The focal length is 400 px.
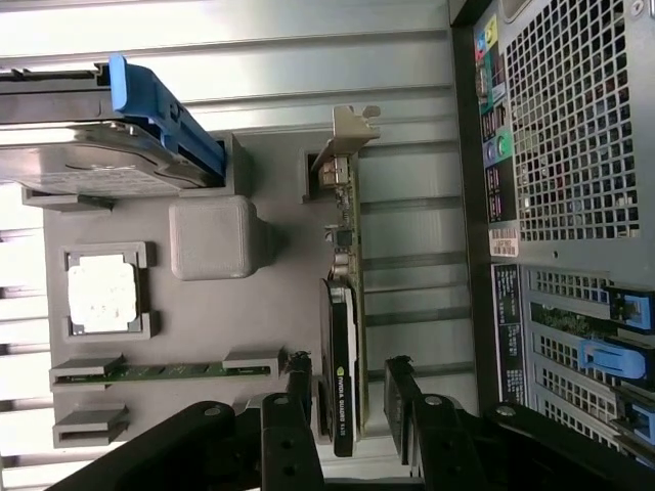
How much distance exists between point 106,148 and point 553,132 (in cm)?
19.5

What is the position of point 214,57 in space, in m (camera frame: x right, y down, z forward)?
(-0.080, -0.137, 0.284)

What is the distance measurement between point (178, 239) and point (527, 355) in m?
0.239

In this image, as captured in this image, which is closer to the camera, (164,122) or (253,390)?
(164,122)

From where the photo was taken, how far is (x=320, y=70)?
28.5cm

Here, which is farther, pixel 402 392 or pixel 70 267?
pixel 70 267

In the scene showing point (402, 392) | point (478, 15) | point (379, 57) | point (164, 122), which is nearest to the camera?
point (402, 392)

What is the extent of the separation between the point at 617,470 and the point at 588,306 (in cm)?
12.9

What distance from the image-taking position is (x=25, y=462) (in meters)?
0.289

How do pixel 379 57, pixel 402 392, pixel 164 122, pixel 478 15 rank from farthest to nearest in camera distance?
pixel 379 57
pixel 478 15
pixel 164 122
pixel 402 392

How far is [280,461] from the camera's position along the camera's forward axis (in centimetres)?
7.8

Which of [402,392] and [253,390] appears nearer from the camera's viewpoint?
[402,392]

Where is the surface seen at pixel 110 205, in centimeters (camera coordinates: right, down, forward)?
(-14.8, -3.1, 27.5)

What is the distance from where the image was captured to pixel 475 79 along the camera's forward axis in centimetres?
26.5

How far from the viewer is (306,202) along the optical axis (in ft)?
0.902

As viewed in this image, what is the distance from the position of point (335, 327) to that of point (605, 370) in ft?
0.383

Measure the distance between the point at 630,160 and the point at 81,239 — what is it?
312 mm

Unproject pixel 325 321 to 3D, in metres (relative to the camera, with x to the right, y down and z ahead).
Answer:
(0.000, 0.039, 0.219)

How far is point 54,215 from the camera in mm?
277

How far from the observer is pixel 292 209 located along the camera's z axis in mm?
281

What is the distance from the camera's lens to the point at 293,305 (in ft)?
0.925

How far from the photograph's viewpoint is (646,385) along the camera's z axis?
0.145 m

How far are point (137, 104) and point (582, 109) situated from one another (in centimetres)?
17.4
